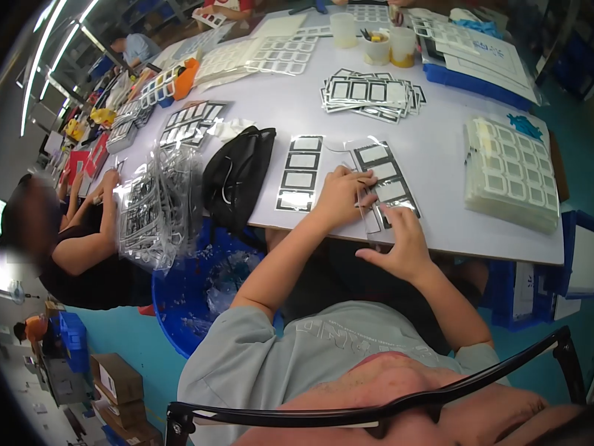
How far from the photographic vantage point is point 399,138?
19.75 inches

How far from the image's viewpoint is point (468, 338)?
1.058 ft

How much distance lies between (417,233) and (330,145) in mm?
302

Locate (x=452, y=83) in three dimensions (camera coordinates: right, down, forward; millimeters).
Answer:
(479, -450, 497)

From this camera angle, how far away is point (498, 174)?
354mm

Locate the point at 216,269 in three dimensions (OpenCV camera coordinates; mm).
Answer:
(-430, 241, 1141)

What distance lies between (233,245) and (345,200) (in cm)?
88.3

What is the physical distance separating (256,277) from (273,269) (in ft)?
0.14

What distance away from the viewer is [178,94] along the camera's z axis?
848 millimetres

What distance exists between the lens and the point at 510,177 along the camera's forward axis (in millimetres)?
343

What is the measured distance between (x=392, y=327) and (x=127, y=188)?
848mm

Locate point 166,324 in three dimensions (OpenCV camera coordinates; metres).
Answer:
(-0.544, 0.407, 0.760)

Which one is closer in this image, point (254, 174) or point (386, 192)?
point (386, 192)

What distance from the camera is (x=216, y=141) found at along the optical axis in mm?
644

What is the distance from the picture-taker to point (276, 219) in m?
0.52

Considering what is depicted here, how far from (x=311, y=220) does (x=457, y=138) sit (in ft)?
1.47

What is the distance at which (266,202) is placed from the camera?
0.54m

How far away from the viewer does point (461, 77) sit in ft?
1.50

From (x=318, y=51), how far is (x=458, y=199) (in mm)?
727
